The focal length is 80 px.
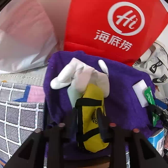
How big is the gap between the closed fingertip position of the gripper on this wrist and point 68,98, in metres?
0.04

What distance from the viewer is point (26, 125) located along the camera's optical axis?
10.7cm

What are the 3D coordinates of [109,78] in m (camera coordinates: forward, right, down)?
(0.205, 0.069, -0.014)

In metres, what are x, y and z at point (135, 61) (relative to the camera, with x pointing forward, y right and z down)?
(0.214, 0.165, -0.075)

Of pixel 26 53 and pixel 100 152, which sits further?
pixel 26 53

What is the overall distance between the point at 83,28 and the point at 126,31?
0.10 metres

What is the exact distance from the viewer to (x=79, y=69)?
0.466 feet

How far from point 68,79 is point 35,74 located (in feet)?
0.30

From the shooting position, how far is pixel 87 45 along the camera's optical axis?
6.91 inches

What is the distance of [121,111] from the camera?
16.9 centimetres

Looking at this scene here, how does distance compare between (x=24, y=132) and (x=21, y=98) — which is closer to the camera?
(x=24, y=132)

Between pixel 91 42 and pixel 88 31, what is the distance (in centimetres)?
3.1

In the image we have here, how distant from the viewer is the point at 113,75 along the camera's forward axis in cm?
21.3

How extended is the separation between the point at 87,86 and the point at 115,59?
14.5 centimetres

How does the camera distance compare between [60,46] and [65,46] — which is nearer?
[65,46]

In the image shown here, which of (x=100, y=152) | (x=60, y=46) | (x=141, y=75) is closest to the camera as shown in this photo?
(x=100, y=152)

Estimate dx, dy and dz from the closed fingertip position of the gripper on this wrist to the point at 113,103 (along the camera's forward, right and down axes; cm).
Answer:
(4.7, 6.6, 0.1)

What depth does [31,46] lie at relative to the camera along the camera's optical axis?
0.366 ft

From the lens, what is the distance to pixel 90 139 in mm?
93

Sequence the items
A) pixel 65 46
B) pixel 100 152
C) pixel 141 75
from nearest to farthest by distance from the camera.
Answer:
pixel 100 152 → pixel 65 46 → pixel 141 75

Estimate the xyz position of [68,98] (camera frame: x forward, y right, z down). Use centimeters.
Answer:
(15.2, -3.1, 2.8)

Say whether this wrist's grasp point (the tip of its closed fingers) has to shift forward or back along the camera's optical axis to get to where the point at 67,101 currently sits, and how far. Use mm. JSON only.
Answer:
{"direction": "forward", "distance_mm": 21}

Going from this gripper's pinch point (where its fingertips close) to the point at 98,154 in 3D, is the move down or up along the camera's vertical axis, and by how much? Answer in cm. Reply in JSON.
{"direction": "down", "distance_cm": 7.0}

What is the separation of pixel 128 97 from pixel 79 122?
0.556ft

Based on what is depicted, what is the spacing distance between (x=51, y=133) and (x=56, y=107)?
0.07m

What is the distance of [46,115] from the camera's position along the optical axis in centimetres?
10.6

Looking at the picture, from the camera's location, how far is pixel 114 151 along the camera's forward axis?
0.04 m
